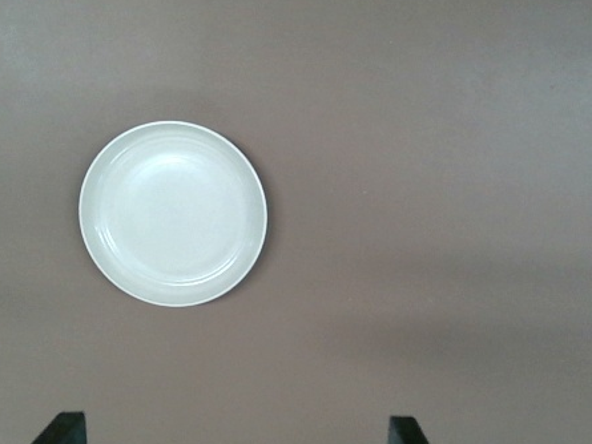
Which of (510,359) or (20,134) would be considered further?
(510,359)

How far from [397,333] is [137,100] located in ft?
1.273

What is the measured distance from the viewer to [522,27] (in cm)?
55.1

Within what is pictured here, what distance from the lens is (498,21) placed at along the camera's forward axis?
54.9cm

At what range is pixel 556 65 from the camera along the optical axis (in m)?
0.559

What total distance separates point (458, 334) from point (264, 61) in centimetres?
37.6

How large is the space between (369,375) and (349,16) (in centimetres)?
40.0

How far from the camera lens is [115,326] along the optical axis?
0.584 m

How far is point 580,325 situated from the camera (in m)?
0.604

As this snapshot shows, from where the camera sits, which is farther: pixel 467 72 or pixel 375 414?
pixel 375 414

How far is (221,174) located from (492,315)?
0.349 meters

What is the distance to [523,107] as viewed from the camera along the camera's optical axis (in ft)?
1.850

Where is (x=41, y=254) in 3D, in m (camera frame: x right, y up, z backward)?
(-0.287, -0.037, -0.567)

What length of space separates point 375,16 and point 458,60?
99 mm

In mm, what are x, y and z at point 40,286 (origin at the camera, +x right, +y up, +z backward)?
(-292, -74, -573)

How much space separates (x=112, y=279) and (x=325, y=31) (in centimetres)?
34.9

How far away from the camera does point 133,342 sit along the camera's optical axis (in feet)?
1.927

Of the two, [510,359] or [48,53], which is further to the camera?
[510,359]

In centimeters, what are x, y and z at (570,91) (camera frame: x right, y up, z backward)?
(29.2, 14.0, -56.3)

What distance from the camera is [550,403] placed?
2.028 ft

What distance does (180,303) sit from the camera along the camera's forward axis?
56.1cm
